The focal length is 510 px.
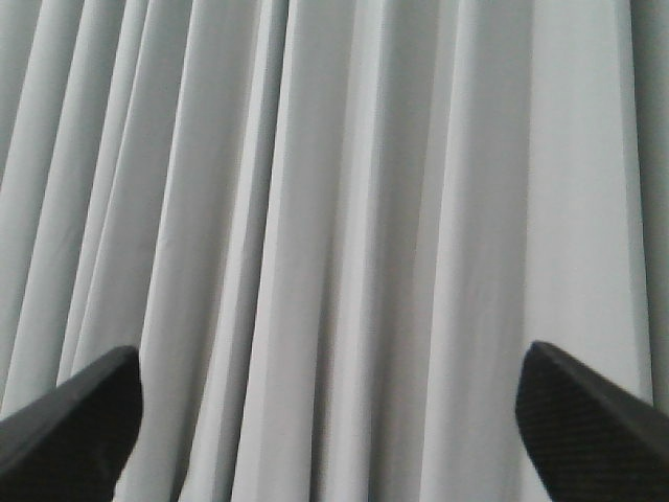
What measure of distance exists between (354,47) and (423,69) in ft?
0.363

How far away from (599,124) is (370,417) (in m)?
0.422

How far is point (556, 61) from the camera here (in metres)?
0.620

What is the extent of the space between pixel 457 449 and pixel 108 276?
52.5 cm

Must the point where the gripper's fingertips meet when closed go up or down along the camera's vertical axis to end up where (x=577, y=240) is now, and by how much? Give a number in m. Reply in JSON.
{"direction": "up", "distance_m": 0.032}

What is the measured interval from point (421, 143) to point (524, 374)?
0.575 m

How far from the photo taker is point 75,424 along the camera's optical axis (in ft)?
0.286

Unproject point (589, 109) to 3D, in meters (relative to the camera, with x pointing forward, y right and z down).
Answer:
(0.581, 0.282, -0.147)

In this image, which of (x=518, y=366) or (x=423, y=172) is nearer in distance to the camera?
(x=518, y=366)

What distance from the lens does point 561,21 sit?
0.621 meters

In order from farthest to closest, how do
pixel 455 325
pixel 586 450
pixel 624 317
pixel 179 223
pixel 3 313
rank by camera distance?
pixel 3 313, pixel 179 223, pixel 455 325, pixel 624 317, pixel 586 450

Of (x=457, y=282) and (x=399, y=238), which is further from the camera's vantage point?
(x=399, y=238)

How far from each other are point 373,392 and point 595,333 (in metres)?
0.256

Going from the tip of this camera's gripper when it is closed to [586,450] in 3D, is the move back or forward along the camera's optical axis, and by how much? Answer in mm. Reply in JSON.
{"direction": "back", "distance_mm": 25}

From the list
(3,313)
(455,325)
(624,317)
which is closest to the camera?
(624,317)

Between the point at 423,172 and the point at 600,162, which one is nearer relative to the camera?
the point at 600,162

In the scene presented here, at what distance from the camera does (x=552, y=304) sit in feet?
1.934

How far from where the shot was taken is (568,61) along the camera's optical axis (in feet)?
1.995

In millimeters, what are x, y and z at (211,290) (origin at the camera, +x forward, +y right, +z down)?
(745, -185, 73)

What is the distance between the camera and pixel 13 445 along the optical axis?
7.4 cm

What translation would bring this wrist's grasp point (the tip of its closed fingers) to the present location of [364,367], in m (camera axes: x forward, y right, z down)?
(0.494, 0.030, 0.120)

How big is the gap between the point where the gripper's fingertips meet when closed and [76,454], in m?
0.054

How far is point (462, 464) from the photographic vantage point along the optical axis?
57.0 cm

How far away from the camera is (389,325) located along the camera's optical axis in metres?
0.637

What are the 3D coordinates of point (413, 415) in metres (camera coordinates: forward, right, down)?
(0.618, 0.090, 0.211)

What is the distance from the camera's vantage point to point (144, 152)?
2.507ft

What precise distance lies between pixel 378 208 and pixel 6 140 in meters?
0.655
